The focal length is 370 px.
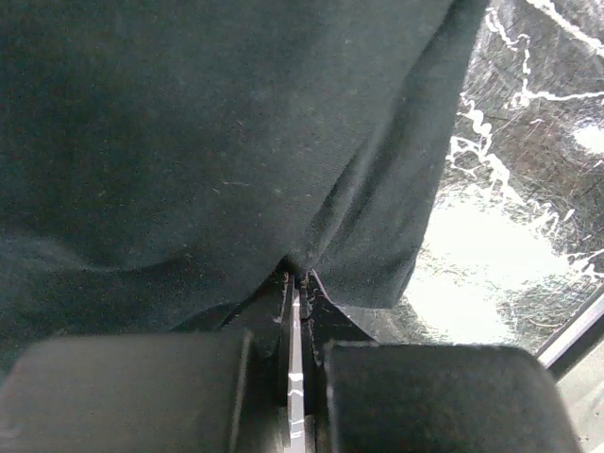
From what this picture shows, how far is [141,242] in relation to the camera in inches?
5.63

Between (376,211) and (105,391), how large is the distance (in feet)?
0.452

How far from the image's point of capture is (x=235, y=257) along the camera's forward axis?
5.93 inches

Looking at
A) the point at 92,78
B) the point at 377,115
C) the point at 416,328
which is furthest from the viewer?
the point at 416,328

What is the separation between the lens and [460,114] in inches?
5.71

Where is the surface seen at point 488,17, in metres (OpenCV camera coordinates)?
(0.065, -0.075, 0.128)

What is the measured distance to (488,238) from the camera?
0.181 metres

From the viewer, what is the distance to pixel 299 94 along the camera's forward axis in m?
0.128

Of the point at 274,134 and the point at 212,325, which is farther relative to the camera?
the point at 274,134

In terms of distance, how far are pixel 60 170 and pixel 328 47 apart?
10.1 cm

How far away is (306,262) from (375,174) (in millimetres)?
46

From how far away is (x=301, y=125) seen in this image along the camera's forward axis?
0.434ft

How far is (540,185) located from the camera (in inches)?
6.71

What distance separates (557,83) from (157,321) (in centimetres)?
19.3

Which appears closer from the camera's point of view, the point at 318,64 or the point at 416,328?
the point at 318,64

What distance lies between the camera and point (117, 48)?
0.367 ft

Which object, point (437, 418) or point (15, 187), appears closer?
point (437, 418)

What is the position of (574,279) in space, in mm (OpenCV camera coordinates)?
(157, 29, 211)

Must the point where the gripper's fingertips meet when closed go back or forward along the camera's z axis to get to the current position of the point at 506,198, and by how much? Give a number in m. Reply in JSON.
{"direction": "forward", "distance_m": 0.022}

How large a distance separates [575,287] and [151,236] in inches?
9.17

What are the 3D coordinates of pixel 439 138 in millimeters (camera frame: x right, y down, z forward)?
(55, -37, 148)

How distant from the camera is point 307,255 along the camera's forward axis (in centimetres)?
15.4

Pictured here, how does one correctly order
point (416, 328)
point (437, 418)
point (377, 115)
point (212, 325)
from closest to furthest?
point (437, 418) → point (212, 325) → point (377, 115) → point (416, 328)

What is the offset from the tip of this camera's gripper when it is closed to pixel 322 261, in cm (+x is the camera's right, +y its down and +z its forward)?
(1.0, -0.5, 1.3)

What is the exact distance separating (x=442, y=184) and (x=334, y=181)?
2.01 inches

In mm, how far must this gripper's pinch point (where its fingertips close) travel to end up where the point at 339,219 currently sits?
29

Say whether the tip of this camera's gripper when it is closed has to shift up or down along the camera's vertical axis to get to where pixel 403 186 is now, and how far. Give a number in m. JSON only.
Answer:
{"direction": "up", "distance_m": 0.038}
